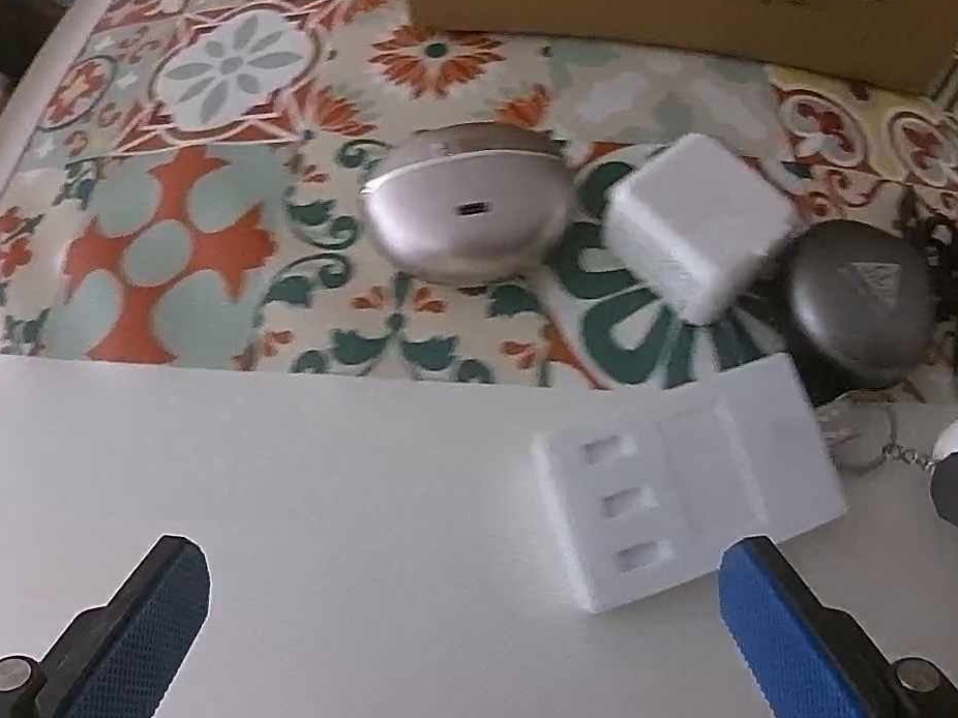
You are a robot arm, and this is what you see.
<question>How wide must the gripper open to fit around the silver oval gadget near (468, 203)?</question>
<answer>6.1 cm</answer>
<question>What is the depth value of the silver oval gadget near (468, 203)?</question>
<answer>17.2 cm</answer>
